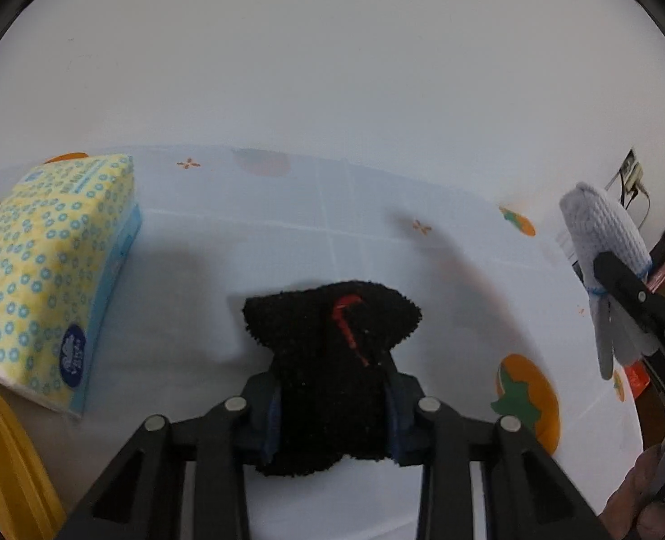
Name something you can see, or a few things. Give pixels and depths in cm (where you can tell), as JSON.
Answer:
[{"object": "black wristband", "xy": [330, 336], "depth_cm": 10.6}, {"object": "tissue pack", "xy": [52, 264]}, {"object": "white tablecloth", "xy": [251, 228], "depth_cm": 16.6}]

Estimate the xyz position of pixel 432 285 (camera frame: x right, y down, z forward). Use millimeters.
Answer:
(68, 10, 180)

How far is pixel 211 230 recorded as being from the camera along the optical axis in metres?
0.155

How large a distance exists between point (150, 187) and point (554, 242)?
1.748ft

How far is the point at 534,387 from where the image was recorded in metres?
0.144

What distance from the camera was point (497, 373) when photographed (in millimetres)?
145

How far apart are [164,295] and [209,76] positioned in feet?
0.623

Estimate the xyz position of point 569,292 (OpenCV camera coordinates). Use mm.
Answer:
(305, 24, 257)

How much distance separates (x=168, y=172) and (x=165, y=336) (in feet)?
0.461

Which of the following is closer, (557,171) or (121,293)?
(121,293)

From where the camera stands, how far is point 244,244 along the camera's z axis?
0.155 metres

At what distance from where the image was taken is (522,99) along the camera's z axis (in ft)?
0.694

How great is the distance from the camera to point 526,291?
8.58 inches

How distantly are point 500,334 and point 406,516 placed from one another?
0.139 metres

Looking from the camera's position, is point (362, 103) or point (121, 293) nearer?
point (121, 293)

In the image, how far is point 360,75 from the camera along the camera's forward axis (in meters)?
0.199

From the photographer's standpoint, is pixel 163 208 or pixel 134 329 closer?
pixel 134 329

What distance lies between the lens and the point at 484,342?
15.9cm
